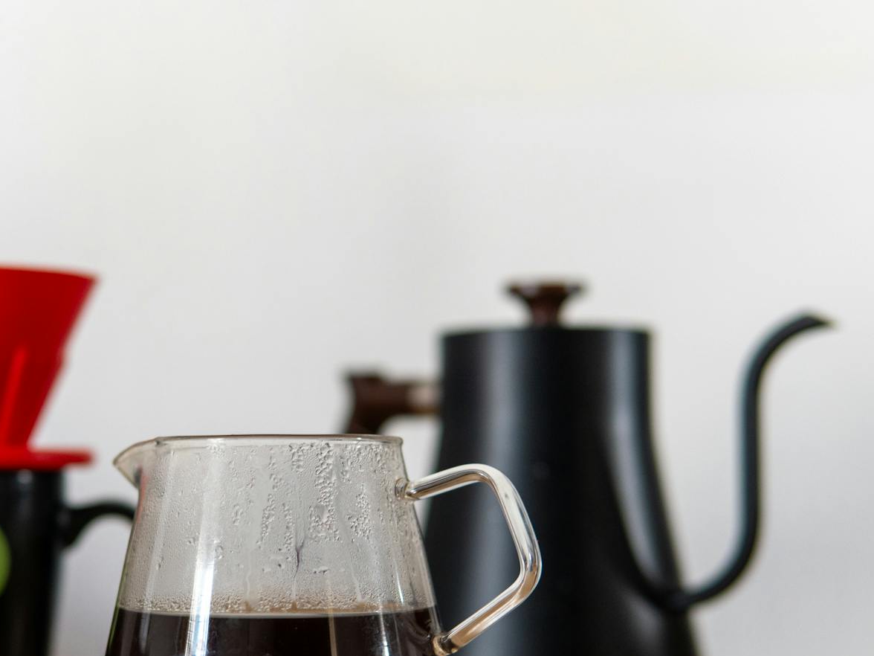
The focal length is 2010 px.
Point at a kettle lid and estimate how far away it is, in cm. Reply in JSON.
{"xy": [545, 298], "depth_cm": 79.3}
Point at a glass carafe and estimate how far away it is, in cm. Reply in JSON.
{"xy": [289, 587], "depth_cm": 58.5}
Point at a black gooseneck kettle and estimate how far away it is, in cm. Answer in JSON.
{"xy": [577, 517], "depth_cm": 78.4}
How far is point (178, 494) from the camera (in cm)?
60.5
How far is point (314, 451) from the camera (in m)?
0.599
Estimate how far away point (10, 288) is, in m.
0.732
